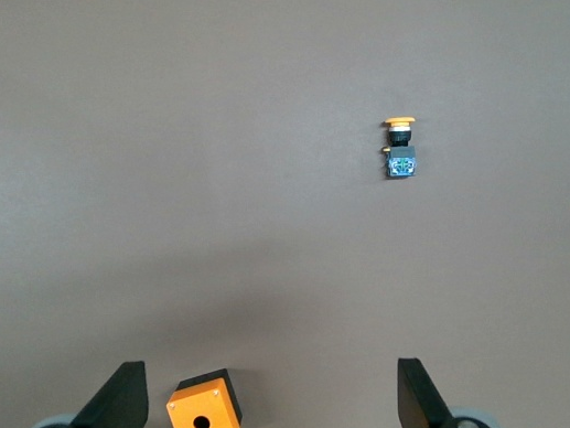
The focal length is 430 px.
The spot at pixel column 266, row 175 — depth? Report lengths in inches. It's 23.1 in away.
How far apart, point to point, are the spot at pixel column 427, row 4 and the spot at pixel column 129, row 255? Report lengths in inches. It comes to 20.9 in.
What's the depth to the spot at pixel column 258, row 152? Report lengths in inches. Maybe 23.0 in.
